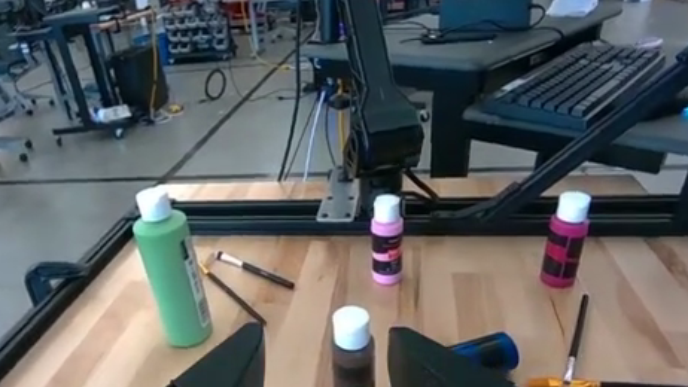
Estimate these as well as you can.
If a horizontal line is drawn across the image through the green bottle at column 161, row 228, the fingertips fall below it.
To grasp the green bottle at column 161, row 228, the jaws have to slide left.
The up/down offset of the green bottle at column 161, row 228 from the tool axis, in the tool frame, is 6 cm down.
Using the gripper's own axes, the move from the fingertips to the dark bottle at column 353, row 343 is 4 cm right, 12 cm down and 21 cm forward.
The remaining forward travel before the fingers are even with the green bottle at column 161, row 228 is 32 cm.
